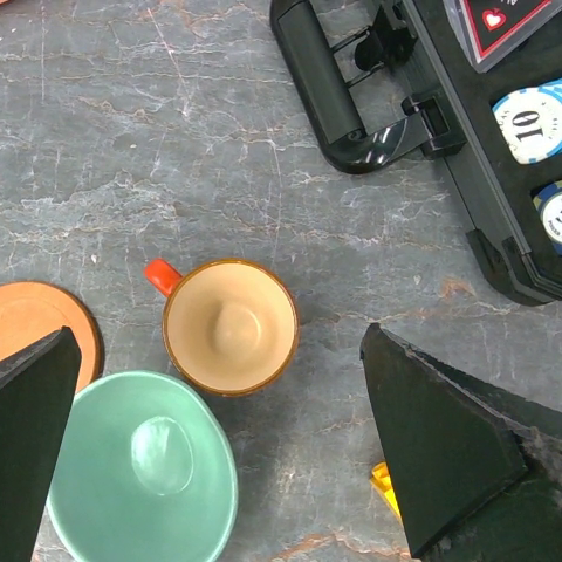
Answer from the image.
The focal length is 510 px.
Prompt: If the camera pans left, does the teal cup at (142, 497) leave the frame later or earlier than whatever is at the centre right now?
Response: later

Prompt: Viewing this image upside down (turned, not mirrored), which side of the teal cup at (142, 497) is the brown cup at (228, 316) on, left or right?
Response: left

